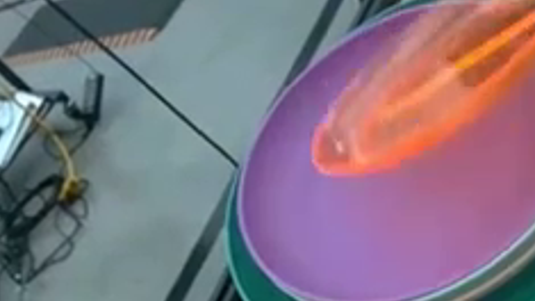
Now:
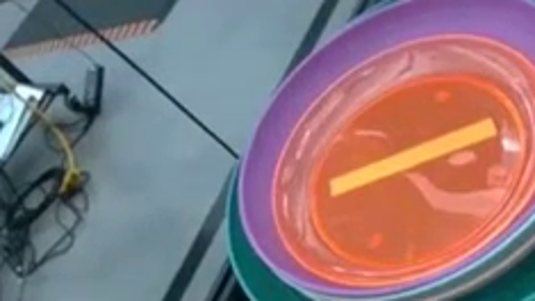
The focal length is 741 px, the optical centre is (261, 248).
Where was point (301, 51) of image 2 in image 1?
[300, 60]
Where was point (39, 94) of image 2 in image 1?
[39, 102]
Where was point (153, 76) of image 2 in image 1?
[152, 84]
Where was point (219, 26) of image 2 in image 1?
[219, 34]
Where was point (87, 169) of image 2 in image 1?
[86, 177]
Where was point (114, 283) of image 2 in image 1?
[113, 291]
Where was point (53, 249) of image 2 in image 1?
[52, 256]
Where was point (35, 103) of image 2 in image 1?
[34, 111]
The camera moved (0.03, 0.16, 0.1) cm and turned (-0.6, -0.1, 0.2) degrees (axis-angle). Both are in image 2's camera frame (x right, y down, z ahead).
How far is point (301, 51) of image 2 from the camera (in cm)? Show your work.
In image 1: (300, 60)
Lens distortion: small
Without the rotation = (300, 60) rotated by (0.6, 0.1, -0.2) degrees = (301, 52)
Disparity in y = 52 - 51 = 1 px, too small to triangulate
Depth: about 228.7 cm
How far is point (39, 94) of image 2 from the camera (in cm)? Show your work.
In image 1: (39, 102)
Lens distortion: small
Without the rotation = (39, 102) rotated by (0.6, 0.1, -0.2) degrees = (39, 95)
Disparity in y = 95 - 94 = 1 px, too small to triangulate
Depth: about 295.2 cm
